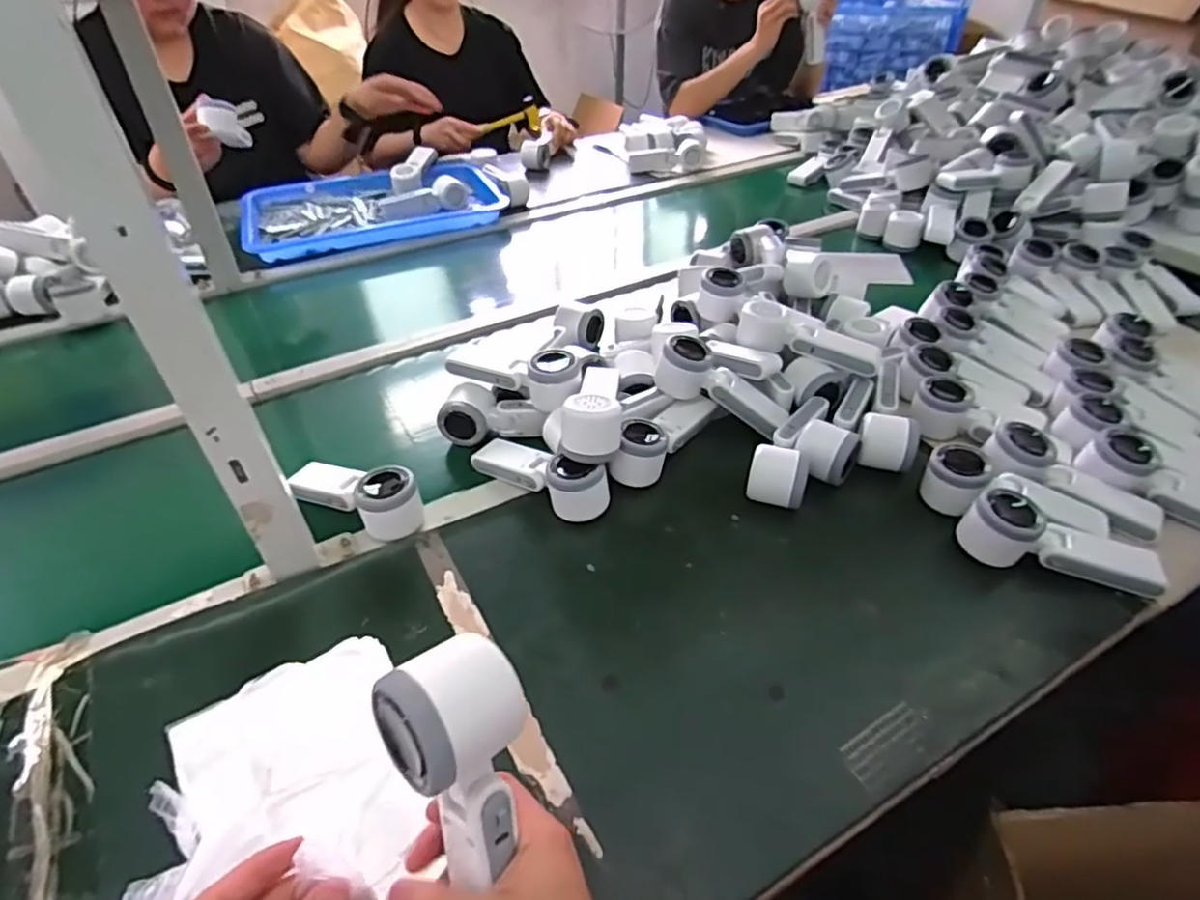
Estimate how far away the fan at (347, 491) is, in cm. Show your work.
Opposite edges: (293, 495), (422, 501)
Physical span ≈ 13.0 cm
Apparent span = √((422 − 293)² + (501 − 495)²) = 129 px
Focal length ≈ 660 px
Distance = focal length × physical span / apparent span = 660 × 13.0 / 129 = 66.5 cm
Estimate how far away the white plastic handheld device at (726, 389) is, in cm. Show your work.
Opposite edges: (662, 346), (770, 437)
Physical span ≈ 16.0 cm
Apparent span = √((770 − 662)² + (437 − 346)²) = 141 px
Distance = focal length × physical span / apparent span = 660 × 16.0 / 141 = 74.9 cm
